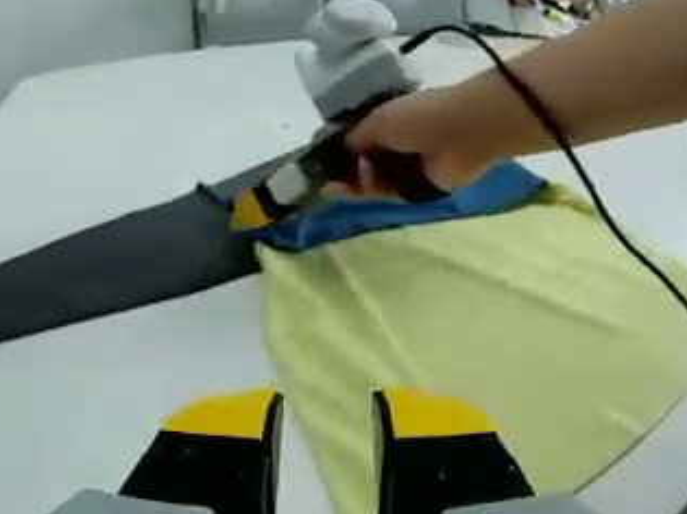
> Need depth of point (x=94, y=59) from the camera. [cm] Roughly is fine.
Approx. 218 centimeters.
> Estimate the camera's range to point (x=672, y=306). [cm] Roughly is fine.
Approx. 31 centimeters.
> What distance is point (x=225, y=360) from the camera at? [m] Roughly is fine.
Approx. 0.28 meters.
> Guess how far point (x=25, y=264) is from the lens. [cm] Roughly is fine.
Approx. 33 centimeters.
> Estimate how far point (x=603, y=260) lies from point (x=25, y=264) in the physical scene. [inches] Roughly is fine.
Approx. 20 inches.
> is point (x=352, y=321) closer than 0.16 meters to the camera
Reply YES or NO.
NO.
